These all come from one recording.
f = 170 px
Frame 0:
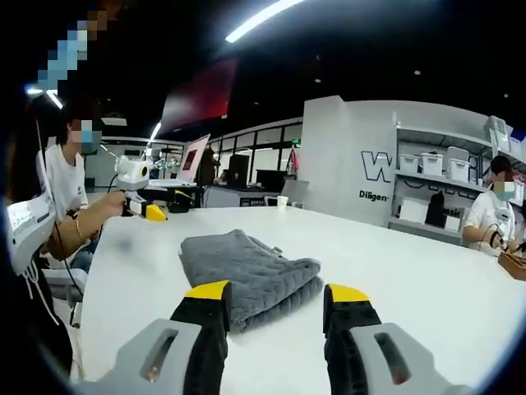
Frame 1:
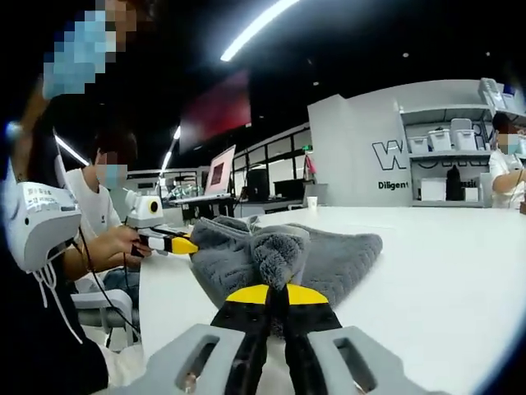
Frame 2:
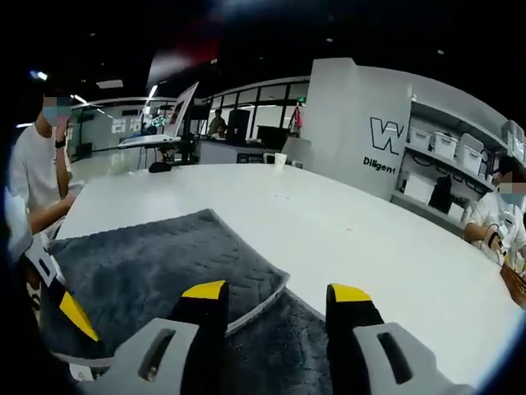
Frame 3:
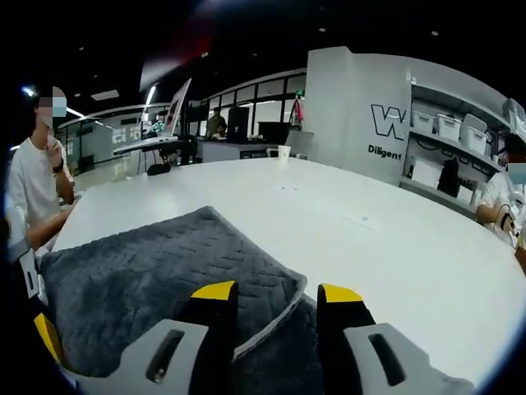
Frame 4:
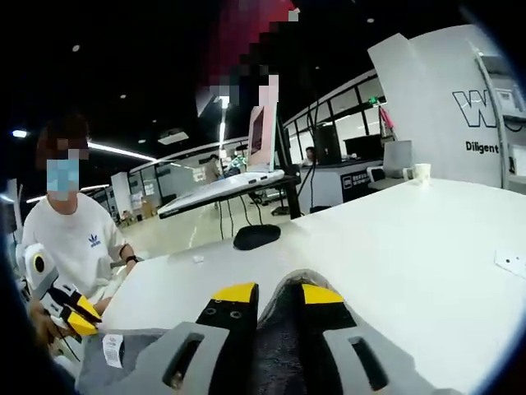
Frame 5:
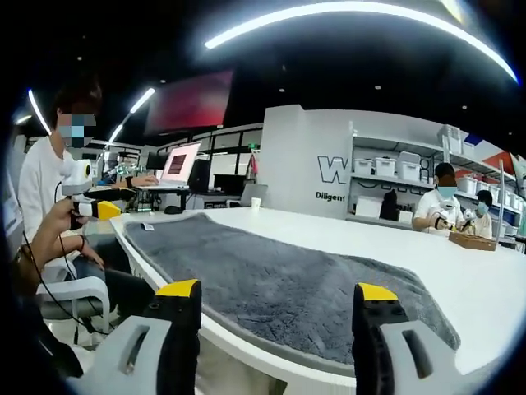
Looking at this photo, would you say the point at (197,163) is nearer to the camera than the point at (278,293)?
no
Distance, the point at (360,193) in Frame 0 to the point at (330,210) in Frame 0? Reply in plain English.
About 0.57 m apart.
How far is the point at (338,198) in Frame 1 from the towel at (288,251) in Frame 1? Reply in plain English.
Looks like 2.88 m.
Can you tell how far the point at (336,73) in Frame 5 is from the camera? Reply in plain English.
Its depth is about 1.89 m.
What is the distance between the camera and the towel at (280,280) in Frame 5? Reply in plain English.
0.27 m from the camera.
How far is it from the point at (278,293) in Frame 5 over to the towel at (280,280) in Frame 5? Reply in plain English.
Best guess: 0.04 m.
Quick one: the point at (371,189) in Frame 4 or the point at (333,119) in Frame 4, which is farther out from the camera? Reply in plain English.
The point at (333,119) in Frame 4 is the more distant one.
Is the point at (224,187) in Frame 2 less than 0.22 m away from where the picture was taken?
no
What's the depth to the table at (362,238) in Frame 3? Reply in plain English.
It's roughly 0.26 m from the lens.
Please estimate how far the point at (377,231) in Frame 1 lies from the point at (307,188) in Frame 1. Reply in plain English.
Estimated: 2.53 m.
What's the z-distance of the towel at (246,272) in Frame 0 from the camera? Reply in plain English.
0.26 m, roughly.
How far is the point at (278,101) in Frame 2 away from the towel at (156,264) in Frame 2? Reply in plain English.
About 4.47 m.
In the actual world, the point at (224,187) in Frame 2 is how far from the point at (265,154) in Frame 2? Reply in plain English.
It comes to 2.18 m.
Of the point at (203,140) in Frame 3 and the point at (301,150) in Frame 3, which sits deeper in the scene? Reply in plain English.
It's the point at (203,140) in Frame 3.
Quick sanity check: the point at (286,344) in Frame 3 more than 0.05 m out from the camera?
yes
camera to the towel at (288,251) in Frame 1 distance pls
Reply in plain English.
Looks like 0.14 m.
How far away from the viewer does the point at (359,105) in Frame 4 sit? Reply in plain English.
Around 2.95 m.
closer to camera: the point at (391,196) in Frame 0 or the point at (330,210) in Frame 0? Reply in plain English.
The closer one is the point at (391,196) in Frame 0.
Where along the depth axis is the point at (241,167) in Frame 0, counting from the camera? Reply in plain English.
It's 3.06 m away.
